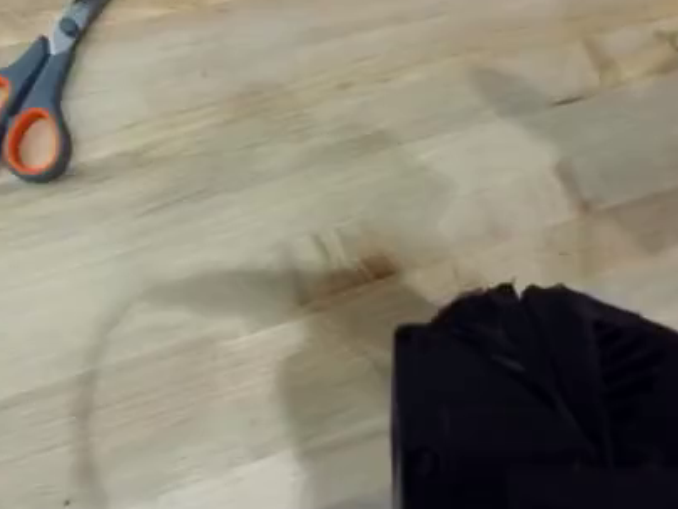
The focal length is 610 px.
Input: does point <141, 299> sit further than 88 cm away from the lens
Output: No
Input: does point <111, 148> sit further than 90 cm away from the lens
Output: No
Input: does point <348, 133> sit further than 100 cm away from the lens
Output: No
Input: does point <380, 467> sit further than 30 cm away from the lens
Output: Yes
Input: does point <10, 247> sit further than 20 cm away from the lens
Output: Yes
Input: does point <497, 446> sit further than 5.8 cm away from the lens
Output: Yes
